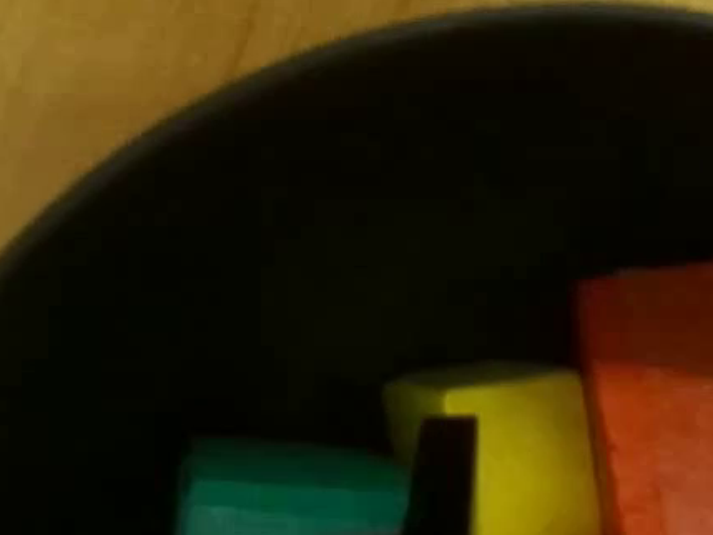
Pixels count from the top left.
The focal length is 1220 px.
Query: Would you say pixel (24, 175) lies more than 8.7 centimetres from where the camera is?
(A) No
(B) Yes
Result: (B)
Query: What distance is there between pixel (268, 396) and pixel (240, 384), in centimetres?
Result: 0.5 centimetres.
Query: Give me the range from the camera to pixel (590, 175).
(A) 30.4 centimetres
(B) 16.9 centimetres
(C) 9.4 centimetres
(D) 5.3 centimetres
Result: (B)
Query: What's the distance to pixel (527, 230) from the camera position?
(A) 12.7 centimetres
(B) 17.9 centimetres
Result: (B)
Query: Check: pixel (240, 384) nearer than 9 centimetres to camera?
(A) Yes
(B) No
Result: (B)
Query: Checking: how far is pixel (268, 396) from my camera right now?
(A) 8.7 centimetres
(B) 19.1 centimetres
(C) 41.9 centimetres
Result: (B)
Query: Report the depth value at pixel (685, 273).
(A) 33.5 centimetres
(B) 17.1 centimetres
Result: (B)
